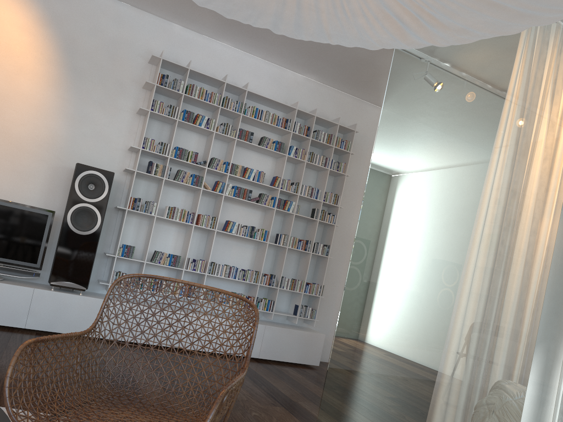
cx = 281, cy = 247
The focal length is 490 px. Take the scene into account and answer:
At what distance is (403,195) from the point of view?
2.29 meters

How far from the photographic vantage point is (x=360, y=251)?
2.51 m

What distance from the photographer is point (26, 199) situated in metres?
3.91

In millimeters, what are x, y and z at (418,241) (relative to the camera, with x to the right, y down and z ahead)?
(598, -26, 2126)

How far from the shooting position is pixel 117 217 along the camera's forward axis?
4.19m

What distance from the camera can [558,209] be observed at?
1.55 metres

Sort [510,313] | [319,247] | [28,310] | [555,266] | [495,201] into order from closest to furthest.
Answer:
[555,266]
[510,313]
[495,201]
[28,310]
[319,247]

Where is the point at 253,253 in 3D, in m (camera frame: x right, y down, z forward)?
(-0.28, 0.06, 4.73)

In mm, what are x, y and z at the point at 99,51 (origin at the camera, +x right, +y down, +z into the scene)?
(-1523, -1640, 4074)

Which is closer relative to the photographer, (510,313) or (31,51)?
(510,313)

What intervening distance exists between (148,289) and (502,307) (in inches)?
56.1

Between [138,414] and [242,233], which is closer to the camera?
[138,414]

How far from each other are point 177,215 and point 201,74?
125 cm

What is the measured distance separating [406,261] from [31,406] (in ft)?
5.13

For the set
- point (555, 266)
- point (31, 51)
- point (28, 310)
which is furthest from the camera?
point (31, 51)

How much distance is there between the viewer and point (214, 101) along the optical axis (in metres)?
4.29

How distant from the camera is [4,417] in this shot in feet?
3.02

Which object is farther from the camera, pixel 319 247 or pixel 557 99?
pixel 319 247

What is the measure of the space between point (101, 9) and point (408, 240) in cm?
342

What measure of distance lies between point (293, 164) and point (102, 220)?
6.37 ft

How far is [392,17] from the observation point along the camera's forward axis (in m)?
1.09

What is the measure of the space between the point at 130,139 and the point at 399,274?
9.60ft

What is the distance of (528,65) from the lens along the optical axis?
5.86ft
